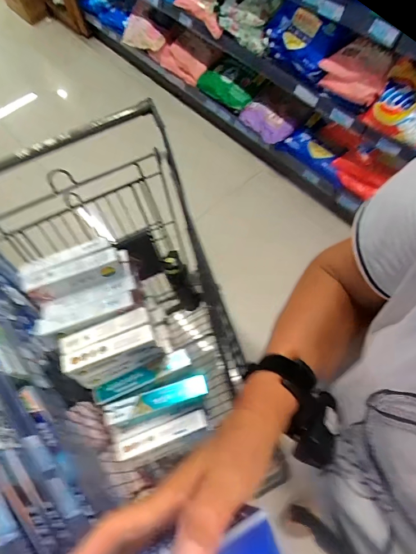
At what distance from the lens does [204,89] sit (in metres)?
2.130

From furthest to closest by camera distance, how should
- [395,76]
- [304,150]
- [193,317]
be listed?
[304,150] → [395,76] → [193,317]

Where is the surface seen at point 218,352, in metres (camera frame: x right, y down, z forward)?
(0.032, 0.224, 1.071)

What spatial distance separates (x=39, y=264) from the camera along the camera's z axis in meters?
0.875

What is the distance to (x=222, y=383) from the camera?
1020mm

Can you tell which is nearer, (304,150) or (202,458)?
(202,458)

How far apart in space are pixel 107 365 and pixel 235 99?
1.759 meters

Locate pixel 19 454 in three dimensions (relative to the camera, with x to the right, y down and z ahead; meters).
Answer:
(-0.371, 0.350, 0.712)

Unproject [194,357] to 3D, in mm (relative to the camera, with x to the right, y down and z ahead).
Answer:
(-40, 235, 1055)

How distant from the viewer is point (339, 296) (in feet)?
1.251

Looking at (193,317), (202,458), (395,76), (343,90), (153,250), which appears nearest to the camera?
(202,458)

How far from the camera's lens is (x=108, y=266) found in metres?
0.854

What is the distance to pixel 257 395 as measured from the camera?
315 millimetres

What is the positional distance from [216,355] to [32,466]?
53.1 centimetres

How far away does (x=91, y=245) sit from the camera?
2.862 ft

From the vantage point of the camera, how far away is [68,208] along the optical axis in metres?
0.854

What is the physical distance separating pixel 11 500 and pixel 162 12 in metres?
2.466

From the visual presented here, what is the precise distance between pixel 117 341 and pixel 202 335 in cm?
39.2

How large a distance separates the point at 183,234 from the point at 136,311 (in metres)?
0.316

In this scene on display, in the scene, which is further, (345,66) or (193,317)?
(345,66)

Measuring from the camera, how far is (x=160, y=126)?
875 millimetres

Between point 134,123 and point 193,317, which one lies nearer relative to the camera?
point 134,123

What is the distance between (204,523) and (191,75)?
255.3 centimetres
